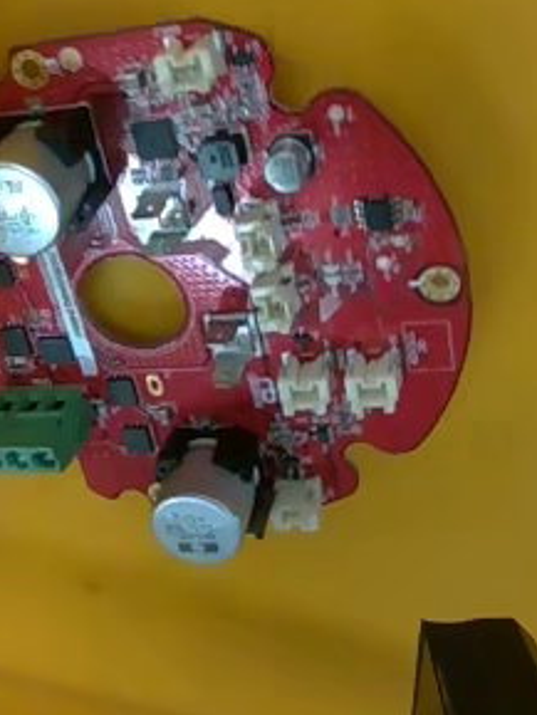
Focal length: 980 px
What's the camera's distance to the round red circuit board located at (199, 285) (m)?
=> I'd estimate 0.156 meters.
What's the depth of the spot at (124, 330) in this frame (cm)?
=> Its depth is about 16.8 centimeters.
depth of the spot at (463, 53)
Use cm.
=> About 14.3 centimeters from the camera.
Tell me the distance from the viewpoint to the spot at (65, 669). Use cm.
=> Roughly 22.8 centimeters from the viewpoint.
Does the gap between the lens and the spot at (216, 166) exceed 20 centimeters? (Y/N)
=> N
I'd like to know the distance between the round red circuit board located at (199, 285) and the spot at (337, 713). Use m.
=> That's roughly 0.122 meters.
